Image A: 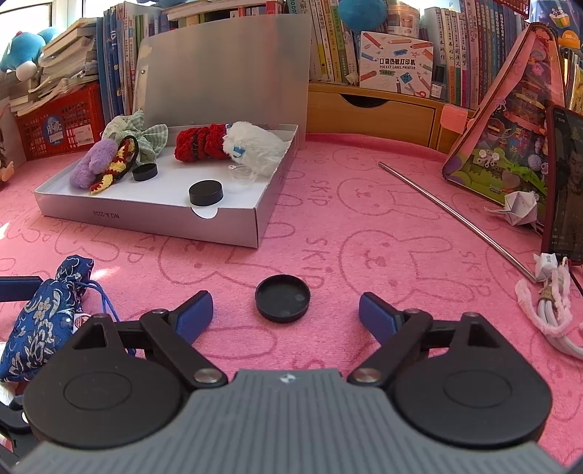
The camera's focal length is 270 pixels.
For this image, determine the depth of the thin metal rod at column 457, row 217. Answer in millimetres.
235 millimeters

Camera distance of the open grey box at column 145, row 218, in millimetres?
200 millimeters

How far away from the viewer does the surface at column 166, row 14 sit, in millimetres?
331 millimeters

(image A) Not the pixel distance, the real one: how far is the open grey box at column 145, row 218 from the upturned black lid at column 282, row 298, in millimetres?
130 millimeters

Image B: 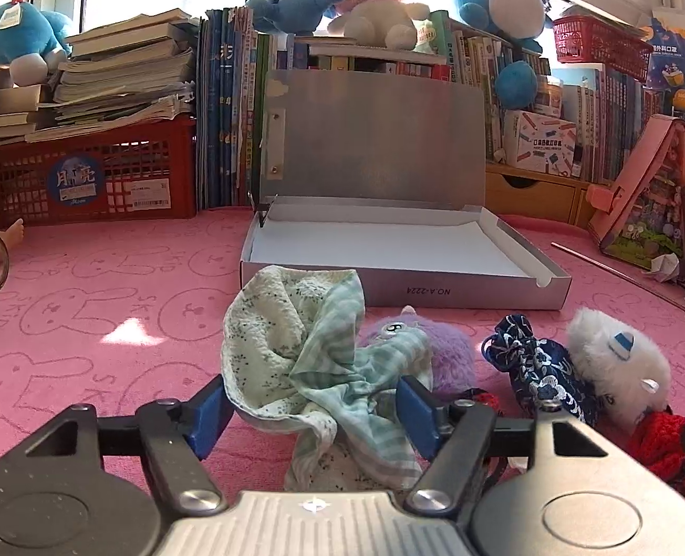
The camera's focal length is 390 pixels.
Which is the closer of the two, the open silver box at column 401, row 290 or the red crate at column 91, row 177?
The open silver box

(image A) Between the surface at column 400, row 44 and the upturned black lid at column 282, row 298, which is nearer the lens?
The upturned black lid at column 282, row 298

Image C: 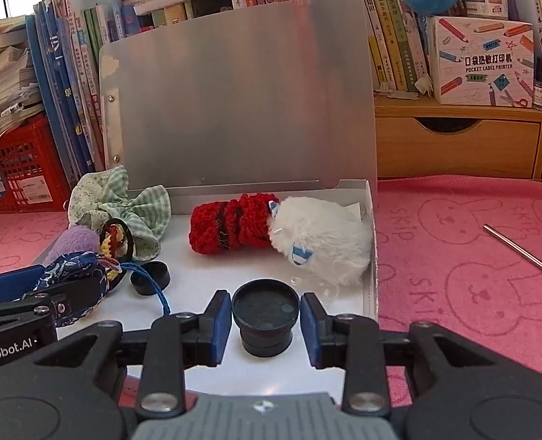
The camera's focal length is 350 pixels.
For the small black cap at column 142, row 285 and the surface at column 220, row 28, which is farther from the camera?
The surface at column 220, row 28

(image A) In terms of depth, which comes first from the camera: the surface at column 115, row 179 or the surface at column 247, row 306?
The surface at column 247, row 306

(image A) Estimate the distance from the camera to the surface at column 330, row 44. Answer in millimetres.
379 millimeters

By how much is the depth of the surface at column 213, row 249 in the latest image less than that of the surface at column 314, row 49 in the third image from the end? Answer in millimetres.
90 millimeters

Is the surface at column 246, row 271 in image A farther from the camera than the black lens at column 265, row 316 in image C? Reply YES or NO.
YES

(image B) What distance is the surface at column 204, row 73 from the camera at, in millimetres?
446 millimeters

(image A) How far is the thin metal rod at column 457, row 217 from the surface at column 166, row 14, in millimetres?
549 millimeters

